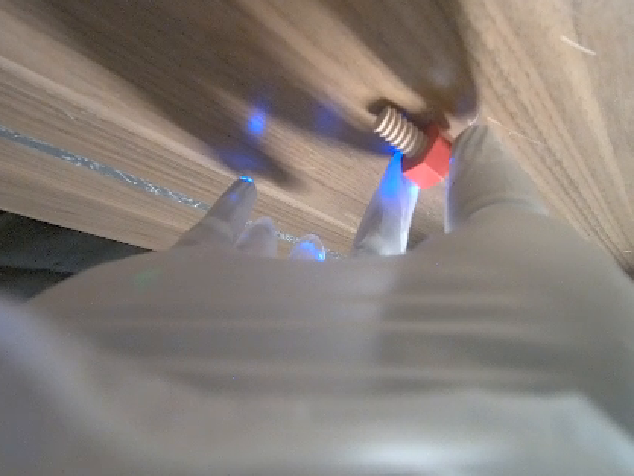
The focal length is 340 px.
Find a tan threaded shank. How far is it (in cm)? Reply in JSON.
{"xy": [394, 128], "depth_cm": 13.9}
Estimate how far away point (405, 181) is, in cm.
14.5
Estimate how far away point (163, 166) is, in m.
0.222
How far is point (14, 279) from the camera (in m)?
0.395
